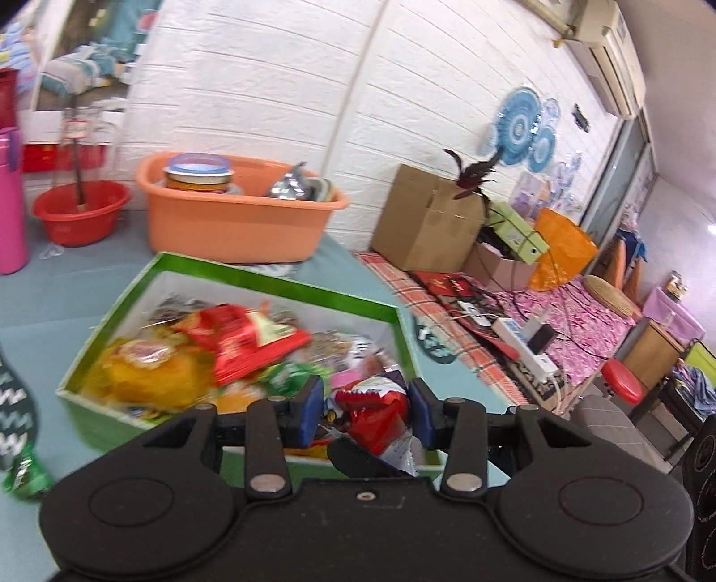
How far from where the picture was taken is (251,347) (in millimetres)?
230

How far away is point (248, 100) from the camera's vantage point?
516 mm

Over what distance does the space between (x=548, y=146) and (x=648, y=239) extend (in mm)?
2462

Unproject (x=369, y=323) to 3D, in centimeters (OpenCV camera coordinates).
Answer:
(0.3, 1.9, 38.4)

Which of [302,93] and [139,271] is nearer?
[139,271]

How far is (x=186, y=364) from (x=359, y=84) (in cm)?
66.9

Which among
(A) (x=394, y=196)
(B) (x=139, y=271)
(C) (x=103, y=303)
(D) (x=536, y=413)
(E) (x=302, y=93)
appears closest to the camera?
(D) (x=536, y=413)

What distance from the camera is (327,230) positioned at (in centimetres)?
82.3

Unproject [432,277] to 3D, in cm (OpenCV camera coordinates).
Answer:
(16.9, -7.5, 85.7)

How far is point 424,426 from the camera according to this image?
0.354 feet

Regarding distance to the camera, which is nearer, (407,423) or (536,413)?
(536,413)

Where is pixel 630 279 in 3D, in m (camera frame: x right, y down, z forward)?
(2.492, -0.256, 2.428)

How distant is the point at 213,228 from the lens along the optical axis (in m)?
0.395

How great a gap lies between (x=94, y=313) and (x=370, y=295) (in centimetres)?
39.7

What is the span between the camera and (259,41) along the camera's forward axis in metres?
0.446

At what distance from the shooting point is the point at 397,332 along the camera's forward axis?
359 mm

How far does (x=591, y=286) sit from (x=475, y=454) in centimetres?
192.3

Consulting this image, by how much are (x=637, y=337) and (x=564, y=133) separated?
1.684 metres

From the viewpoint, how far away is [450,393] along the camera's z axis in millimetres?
391

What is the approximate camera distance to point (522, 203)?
125.1 cm

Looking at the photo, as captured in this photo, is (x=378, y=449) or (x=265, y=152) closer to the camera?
(x=378, y=449)

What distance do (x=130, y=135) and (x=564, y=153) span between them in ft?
5.223

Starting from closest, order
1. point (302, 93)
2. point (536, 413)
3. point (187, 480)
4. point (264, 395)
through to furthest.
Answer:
point (187, 480), point (536, 413), point (264, 395), point (302, 93)
